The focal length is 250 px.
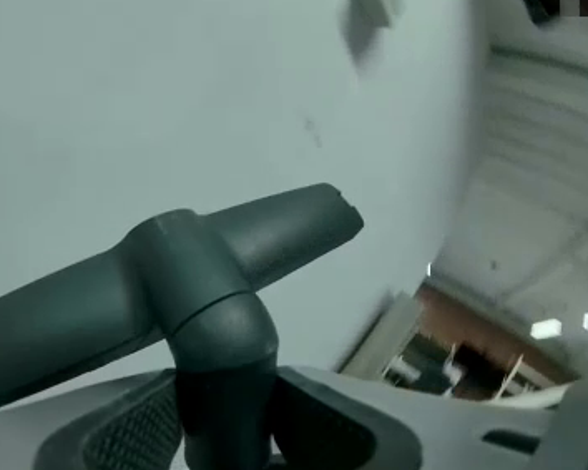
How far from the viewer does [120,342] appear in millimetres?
84

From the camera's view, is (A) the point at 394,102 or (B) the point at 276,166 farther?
(A) the point at 394,102

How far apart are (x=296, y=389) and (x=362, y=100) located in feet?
1.583

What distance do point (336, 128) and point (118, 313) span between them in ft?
1.381

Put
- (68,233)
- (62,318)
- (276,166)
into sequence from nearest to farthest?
(62,318)
(68,233)
(276,166)

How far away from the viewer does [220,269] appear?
97mm

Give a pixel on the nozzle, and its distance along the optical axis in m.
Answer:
(133, 311), 0.087 m

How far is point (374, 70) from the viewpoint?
436 mm

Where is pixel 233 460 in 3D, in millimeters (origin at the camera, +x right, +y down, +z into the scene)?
(-23, 108, 91)

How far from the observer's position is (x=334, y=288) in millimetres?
672

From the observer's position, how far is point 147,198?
23.1 cm

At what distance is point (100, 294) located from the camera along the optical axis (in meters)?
0.082

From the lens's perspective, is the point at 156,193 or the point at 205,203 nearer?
the point at 156,193

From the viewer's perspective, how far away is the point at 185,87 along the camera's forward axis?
0.710ft

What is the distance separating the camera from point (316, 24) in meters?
0.299

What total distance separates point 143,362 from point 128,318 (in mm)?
309

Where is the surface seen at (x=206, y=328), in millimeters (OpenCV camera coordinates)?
(-32, 36, 87)

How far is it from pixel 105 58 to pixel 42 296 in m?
0.205
